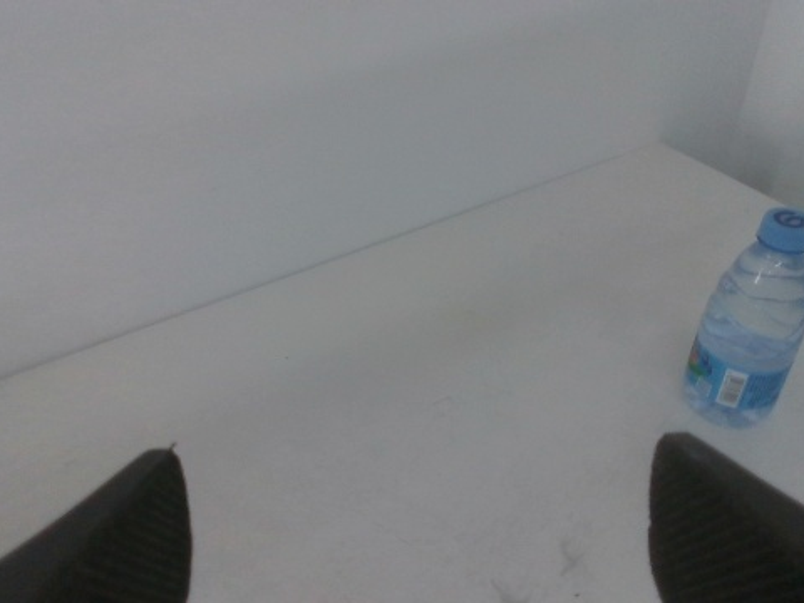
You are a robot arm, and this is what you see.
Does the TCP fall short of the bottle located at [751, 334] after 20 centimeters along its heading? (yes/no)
Yes
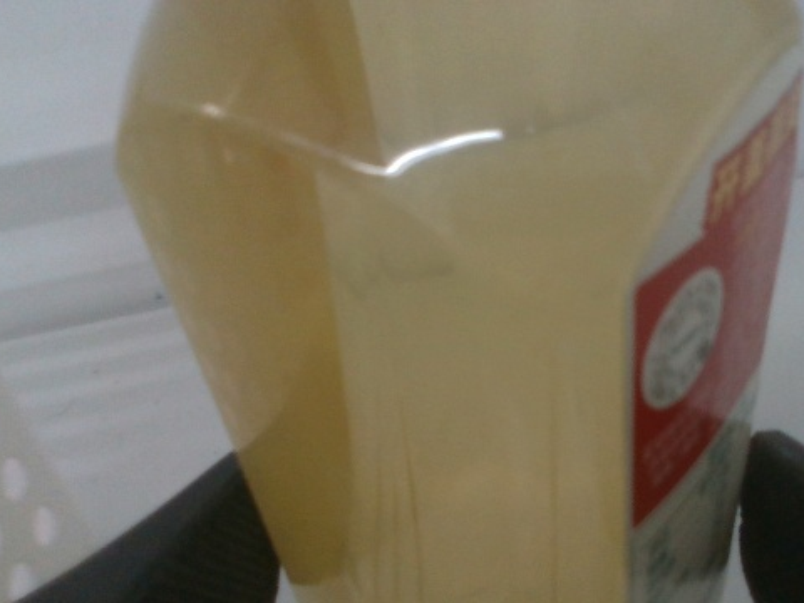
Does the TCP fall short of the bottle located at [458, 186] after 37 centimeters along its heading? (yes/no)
No
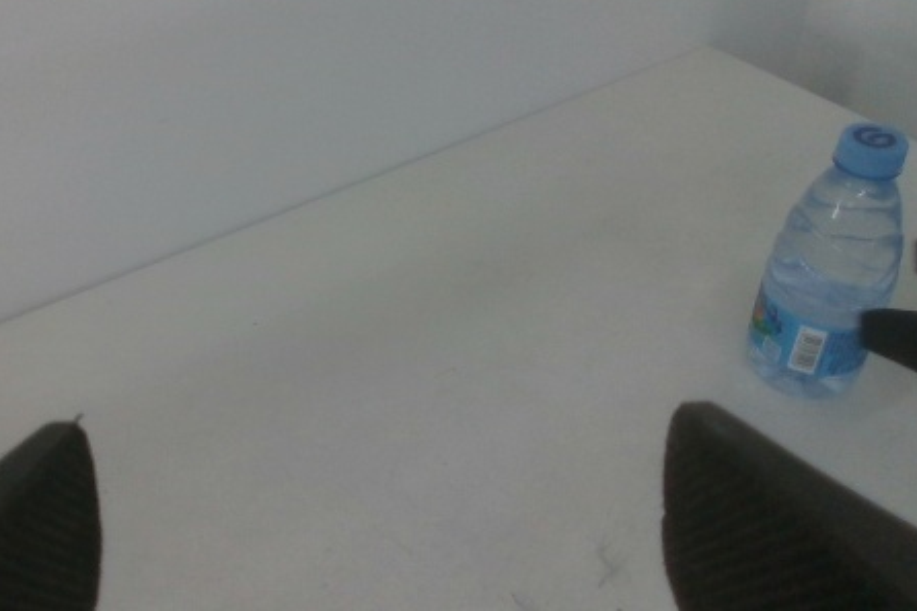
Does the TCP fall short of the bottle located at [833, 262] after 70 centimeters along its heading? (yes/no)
No
